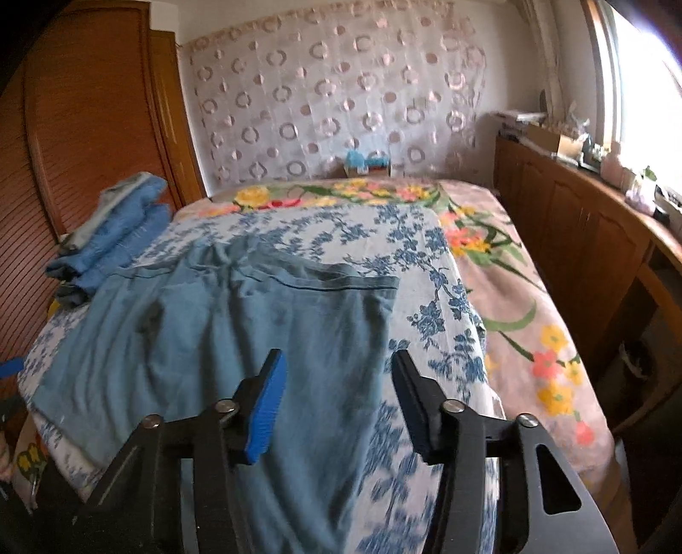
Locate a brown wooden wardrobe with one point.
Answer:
(85, 128)

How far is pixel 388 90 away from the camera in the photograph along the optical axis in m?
1.518

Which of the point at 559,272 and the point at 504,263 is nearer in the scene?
the point at 504,263

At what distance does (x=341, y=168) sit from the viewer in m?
1.946

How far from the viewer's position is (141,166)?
872mm

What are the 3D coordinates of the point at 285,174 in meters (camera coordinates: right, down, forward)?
(-0.405, -1.001, 2.008)

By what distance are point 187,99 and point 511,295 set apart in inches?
103.67

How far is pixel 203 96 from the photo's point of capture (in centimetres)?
159.6

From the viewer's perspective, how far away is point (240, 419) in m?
0.073

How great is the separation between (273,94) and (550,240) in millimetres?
2117

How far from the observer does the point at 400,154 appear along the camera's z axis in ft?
5.957

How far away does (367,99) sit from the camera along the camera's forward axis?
5.198ft

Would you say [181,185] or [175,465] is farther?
[181,185]

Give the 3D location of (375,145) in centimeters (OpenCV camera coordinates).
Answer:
(30.6, -116.1, 181.3)

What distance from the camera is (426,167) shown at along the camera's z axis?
183.7 cm

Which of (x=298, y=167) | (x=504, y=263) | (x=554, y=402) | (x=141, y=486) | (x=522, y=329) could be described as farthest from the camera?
(x=298, y=167)

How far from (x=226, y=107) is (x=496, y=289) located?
226.4cm

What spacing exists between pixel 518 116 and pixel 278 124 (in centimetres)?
176.5
